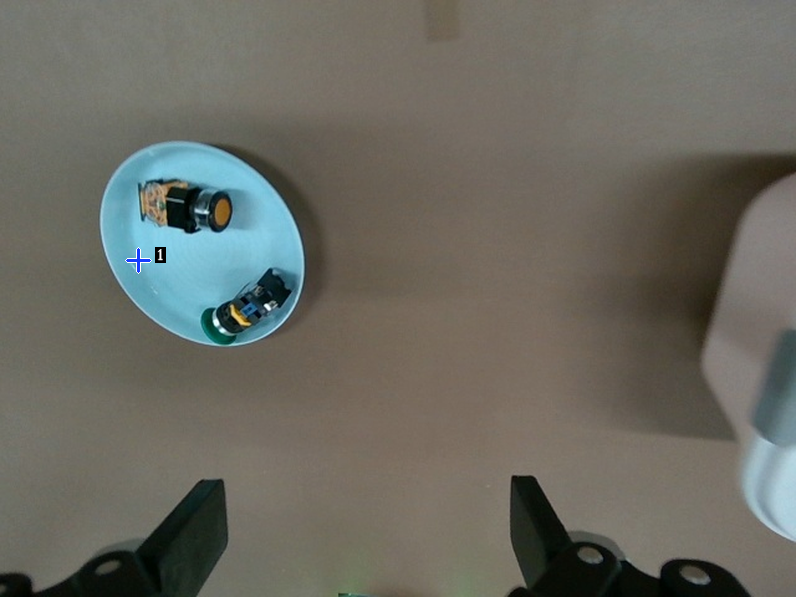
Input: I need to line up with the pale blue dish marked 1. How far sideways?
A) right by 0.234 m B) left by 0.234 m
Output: B
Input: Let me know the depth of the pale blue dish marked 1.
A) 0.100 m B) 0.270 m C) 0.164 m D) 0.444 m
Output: D
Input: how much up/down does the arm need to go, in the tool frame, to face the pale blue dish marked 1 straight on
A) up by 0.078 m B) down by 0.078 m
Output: A
